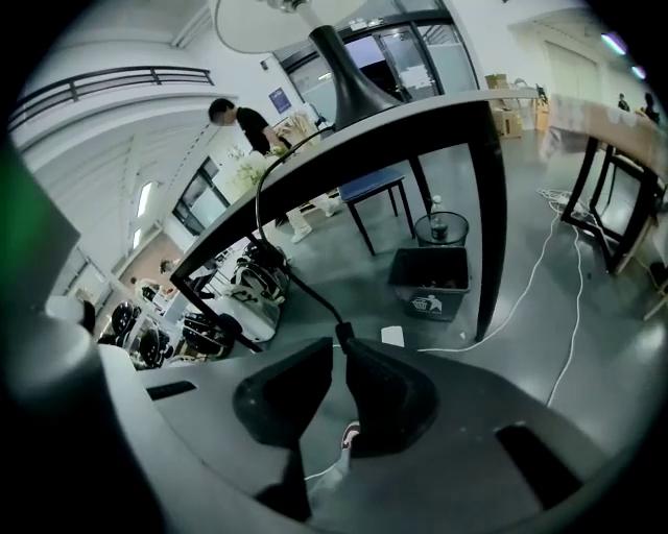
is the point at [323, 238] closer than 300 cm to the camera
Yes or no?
Yes

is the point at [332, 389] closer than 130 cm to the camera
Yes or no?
Yes

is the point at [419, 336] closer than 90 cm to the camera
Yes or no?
Yes

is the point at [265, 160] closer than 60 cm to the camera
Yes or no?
Yes

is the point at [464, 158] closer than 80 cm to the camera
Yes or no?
No

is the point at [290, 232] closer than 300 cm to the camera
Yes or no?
Yes

